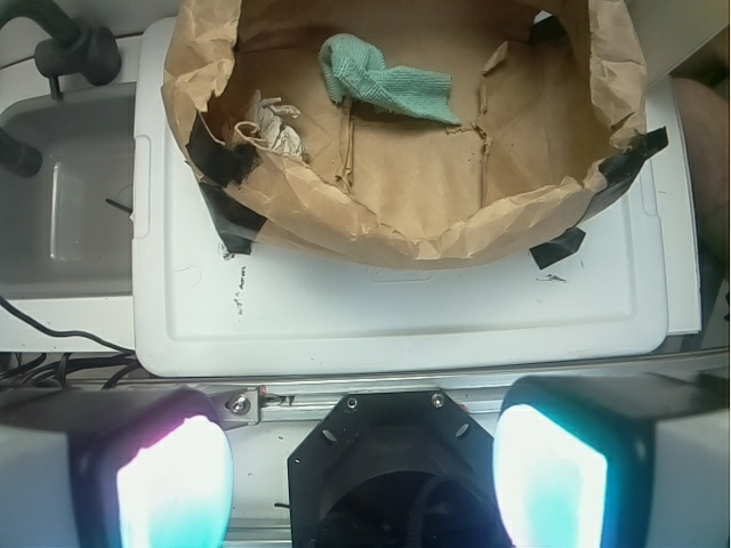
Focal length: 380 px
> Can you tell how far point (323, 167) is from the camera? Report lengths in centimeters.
~28.3 cm
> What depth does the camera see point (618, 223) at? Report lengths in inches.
~11.1 in
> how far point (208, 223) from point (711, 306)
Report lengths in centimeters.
~40.7 cm
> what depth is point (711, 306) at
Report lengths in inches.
~10.8 in
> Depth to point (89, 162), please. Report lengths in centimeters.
~32.2 cm
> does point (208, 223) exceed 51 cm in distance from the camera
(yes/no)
no
